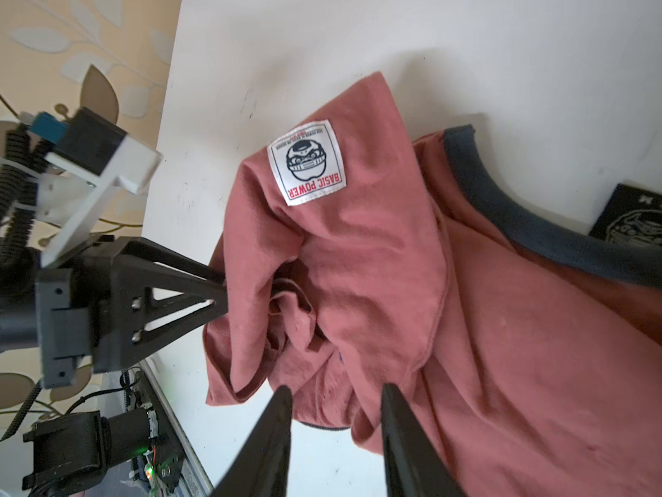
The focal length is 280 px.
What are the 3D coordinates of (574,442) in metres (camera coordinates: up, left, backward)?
(-0.083, -0.111, -0.128)

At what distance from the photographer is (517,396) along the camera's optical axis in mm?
139

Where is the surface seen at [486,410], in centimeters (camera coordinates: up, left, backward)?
(-7.8, -8.1, -14.6)

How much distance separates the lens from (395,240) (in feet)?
0.517

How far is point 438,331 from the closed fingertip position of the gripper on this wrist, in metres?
0.083

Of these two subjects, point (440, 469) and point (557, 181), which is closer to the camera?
point (440, 469)

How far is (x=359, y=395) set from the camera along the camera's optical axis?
174mm

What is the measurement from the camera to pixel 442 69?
189mm

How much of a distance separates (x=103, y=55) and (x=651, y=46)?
733 mm

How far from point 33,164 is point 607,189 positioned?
332 millimetres

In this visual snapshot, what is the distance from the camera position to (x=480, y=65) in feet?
0.573

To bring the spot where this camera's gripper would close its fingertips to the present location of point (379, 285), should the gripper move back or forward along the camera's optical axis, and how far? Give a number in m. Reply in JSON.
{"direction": "forward", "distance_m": 0.070}

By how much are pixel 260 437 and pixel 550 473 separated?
0.152 meters

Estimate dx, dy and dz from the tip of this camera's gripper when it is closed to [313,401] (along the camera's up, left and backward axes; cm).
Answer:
(-6.9, 1.5, -13.8)

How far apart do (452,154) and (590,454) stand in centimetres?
15.6

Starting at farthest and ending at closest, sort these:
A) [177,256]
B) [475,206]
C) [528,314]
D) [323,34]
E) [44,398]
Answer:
[44,398] → [323,34] → [177,256] → [475,206] → [528,314]

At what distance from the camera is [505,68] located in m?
0.166

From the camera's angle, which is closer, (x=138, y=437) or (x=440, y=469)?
(x=440, y=469)

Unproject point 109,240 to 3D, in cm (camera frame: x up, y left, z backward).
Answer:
(0.6, 15.8, -19.7)

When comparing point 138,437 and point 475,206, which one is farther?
point 138,437

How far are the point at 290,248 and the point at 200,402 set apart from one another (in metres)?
0.327

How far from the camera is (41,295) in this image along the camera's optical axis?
15.8 cm

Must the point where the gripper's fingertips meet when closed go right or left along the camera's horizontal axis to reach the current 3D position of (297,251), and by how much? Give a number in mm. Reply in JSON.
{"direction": "left", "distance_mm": 22}

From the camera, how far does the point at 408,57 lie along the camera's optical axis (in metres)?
0.205

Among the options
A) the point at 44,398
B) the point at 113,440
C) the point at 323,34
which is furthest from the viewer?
the point at 44,398

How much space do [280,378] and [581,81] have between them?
0.275 meters

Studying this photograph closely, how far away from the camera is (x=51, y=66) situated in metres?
0.471
